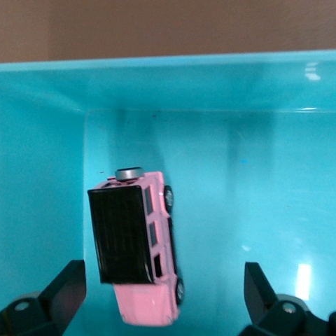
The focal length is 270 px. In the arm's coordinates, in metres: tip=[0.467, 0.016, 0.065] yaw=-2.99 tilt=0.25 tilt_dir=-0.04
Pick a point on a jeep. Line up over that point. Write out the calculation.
Jeep: at (137, 246)
Going straight down, the gripper lands at: (191, 233)
Error right in the image ≈ -0.028 m
Error up in the image ≈ 0.003 m
Image right, in the arm's axes = (cos(yaw), sin(yaw)) = (cos(-2.99), sin(-2.99)) = (-0.989, -0.151)
Image up, in the arm's axes = (-sin(yaw), cos(yaw)) = (0.151, -0.989)
Move = error right · image right + error up · image up = -0.028 · (-0.989, -0.151) + 0.003 · (0.151, -0.989) = (0.028, 0.001) m
Target = tip + move = (0.467, 0.016) + (0.028, 0.001) = (0.495, 0.017) m
Length of the move = √(0.028² + 0.001²) = 0.028 m
Already lined up (within 0.02 m)? 0.028 ≥ 0.02, so no
